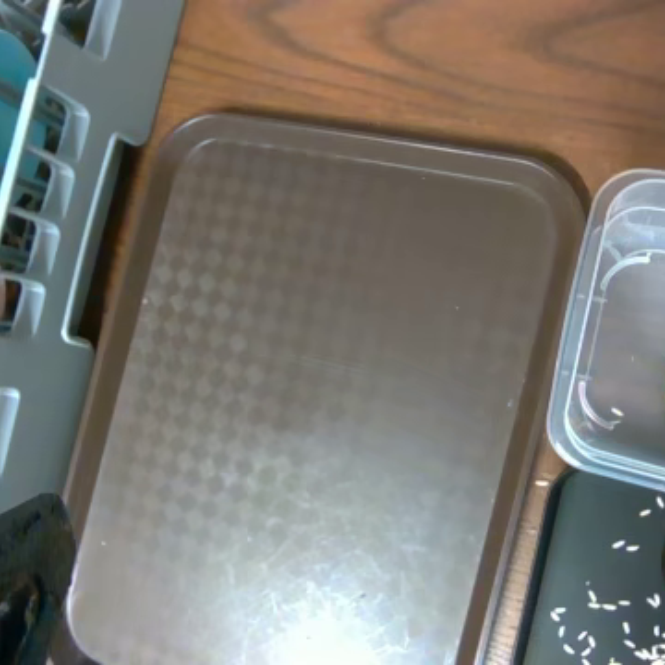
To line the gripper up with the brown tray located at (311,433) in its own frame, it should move 0.034 m left and 0.153 m down.
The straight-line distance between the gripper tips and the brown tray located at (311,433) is 0.301 m.
